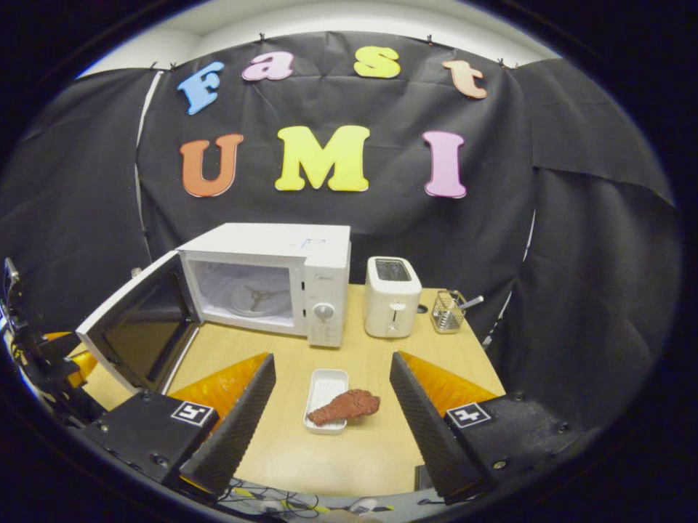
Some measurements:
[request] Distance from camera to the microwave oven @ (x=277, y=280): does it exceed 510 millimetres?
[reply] Yes
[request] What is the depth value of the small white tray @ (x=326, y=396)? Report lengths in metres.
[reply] 0.357 metres
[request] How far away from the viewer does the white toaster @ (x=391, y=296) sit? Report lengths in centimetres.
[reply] 51.0 centimetres
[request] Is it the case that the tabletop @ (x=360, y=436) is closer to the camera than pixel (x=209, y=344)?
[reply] Yes
